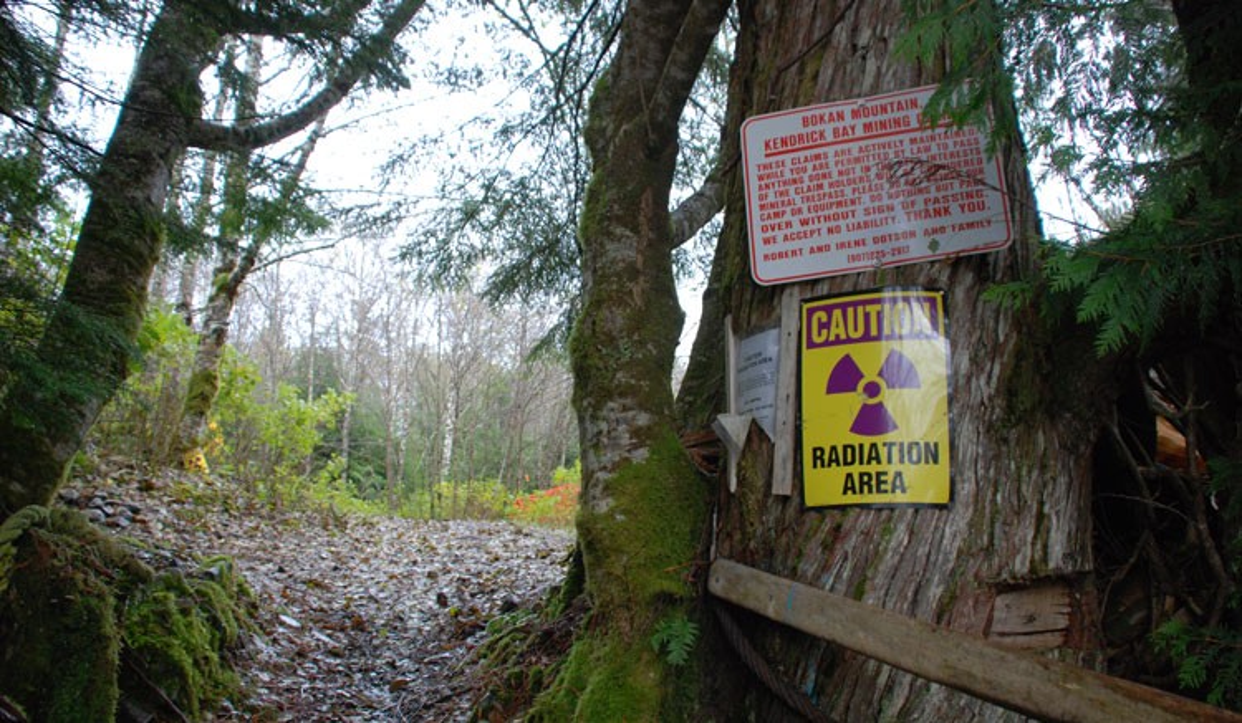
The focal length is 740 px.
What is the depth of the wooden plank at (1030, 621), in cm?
197.5
